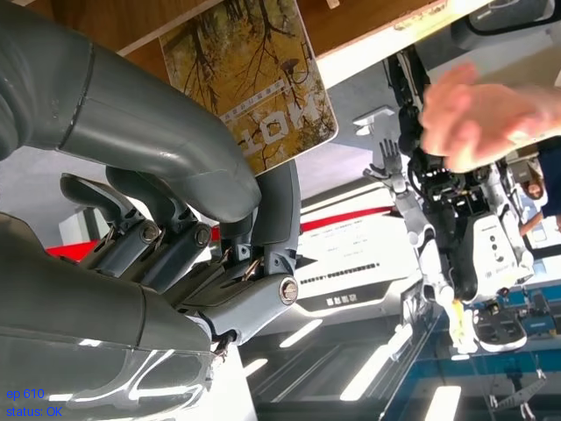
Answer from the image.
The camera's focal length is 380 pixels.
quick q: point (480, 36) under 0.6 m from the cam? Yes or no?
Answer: no
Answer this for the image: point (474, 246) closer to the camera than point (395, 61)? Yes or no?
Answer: yes
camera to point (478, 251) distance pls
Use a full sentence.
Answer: From the lens, point (478, 251) is about 1.81 m away.
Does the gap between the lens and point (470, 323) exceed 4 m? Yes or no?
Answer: no
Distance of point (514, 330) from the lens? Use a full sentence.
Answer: The distance between the lens and point (514, 330) is 1.85 m.
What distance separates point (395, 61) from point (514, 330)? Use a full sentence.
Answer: Point (395, 61) and point (514, 330) sit about 1.48 m from each other.
